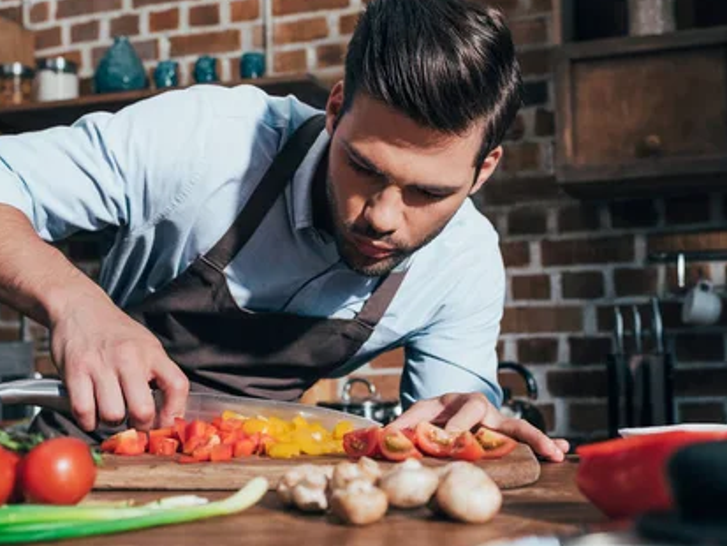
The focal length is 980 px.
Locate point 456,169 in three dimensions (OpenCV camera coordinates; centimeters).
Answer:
(14, -16, 149)

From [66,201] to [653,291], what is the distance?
1.80 metres

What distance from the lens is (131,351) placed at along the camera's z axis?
3.67 ft

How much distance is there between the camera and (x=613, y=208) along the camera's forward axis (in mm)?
2894

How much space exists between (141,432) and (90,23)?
259cm

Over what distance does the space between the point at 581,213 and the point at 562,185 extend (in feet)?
1.09

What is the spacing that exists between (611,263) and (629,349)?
260 mm

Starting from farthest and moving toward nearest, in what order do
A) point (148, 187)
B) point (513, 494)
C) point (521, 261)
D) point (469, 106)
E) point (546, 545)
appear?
point (521, 261)
point (148, 187)
point (469, 106)
point (513, 494)
point (546, 545)

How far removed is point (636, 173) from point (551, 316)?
1.92 feet

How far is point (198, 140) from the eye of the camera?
1.74m

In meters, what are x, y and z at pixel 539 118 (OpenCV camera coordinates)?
(0.54, -0.47, 2.99)

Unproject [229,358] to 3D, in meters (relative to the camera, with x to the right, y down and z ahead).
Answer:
(-0.25, 0.16, 1.82)

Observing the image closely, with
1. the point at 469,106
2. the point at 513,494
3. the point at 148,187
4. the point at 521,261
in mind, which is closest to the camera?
the point at 513,494

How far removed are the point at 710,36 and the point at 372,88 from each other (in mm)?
1395

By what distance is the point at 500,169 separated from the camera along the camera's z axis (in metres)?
2.99

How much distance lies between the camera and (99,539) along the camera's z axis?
76cm

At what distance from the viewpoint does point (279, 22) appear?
10.8 feet

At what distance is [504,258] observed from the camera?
2980 millimetres

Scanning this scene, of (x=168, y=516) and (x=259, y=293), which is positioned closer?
(x=168, y=516)

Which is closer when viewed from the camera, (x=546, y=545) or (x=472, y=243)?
(x=546, y=545)

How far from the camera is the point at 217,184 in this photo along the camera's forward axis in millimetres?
1747

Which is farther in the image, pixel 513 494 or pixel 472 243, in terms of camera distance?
pixel 472 243

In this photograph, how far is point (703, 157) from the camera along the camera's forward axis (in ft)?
8.12
